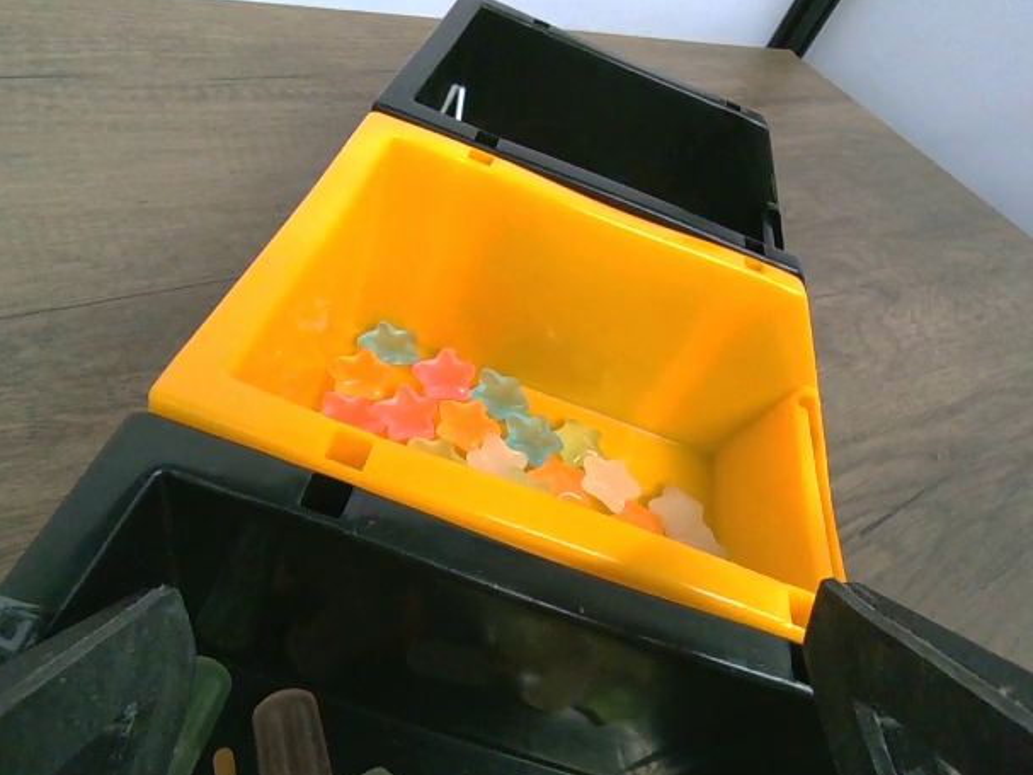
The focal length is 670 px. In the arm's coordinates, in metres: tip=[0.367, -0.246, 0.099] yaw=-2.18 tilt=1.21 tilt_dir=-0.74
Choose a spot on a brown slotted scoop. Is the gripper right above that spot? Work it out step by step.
Brown slotted scoop: at (290, 740)
Spot straight below the gripper: (382, 767)
Gap right in the picture ≈ -0.022 m
Gap up in the picture ≈ 0.003 m
Picture right, in the arm's axes = (cos(yaw), sin(yaw)) = (cos(-2.18), sin(-2.18)) = (-0.572, -0.820)
Picture up, in the arm's axes = (-sin(yaw), cos(yaw)) = (0.820, -0.572)
Move = gap right × picture right + gap up × picture up = -0.022 × (-0.572, -0.820) + 0.003 × (0.820, -0.572) = (0.015, 0.016) m
Target = tip + move = (0.367, -0.246) + (0.015, 0.016) = (0.382, -0.230) m
Length of the move = √(0.015² + 0.016²) = 0.022 m
Lined up (within 0.02 m)? 0.022 ≥ 0.02, so no
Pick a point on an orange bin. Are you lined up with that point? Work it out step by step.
Orange bin: at (652, 334)
Spot straight below the gripper: (382, 767)
Gap right in the picture ≈ 0.069 m
Gap up in the picture ≈ 0.126 m
Picture right, in the arm's axes = (cos(yaw), sin(yaw)) = (cos(-2.18), sin(-2.18)) = (-0.572, -0.820)
Picture up, in the arm's axes = (-sin(yaw), cos(yaw)) = (0.820, -0.572)
Move = gap right × picture right + gap up × picture up = 0.069 × (-0.572, -0.820) + 0.126 × (0.820, -0.572) = (0.064, -0.129) m
Target = tip + move = (0.367, -0.246) + (0.064, -0.129) = (0.431, -0.375) m
Length of the move = √(0.064² + (-0.129)²) = 0.144 m
Lined up (within 0.02 m)? 0.144 ≥ 0.02, so no
